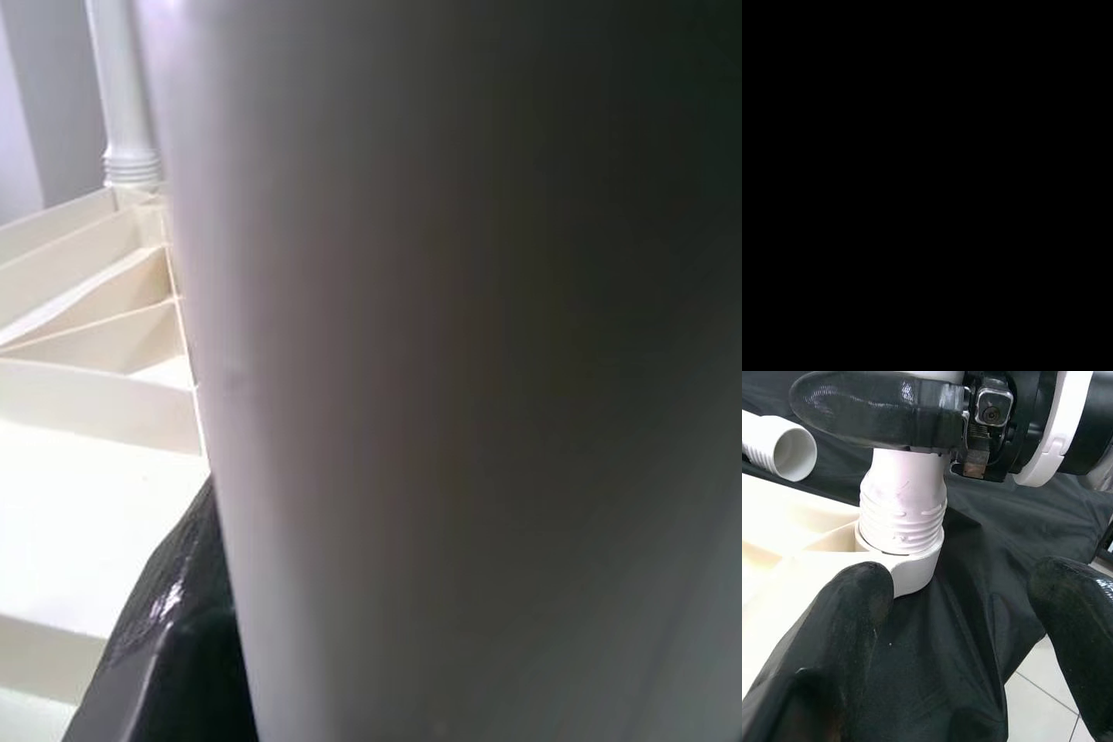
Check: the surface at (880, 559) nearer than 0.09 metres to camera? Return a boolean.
false
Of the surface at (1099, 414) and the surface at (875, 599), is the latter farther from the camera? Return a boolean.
false
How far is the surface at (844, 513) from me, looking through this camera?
The depth is 0.196 metres.
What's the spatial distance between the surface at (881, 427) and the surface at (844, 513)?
Roughly 0.102 metres.
